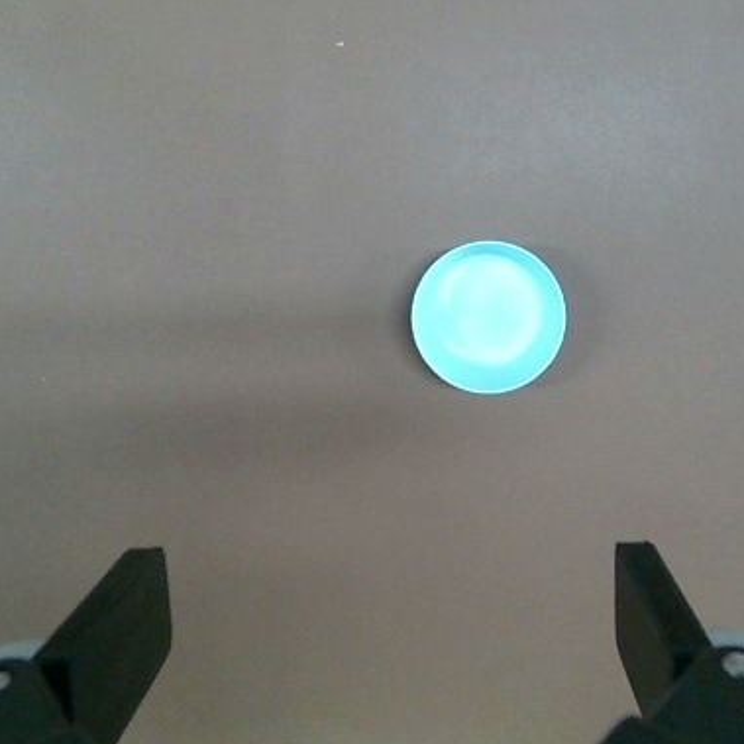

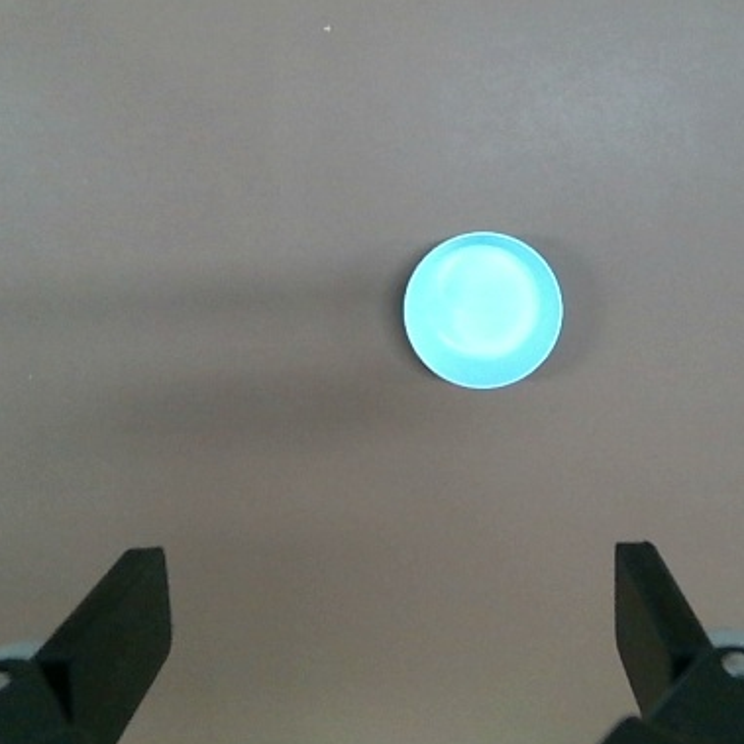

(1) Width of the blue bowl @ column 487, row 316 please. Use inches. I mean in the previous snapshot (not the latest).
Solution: 4.9 inches
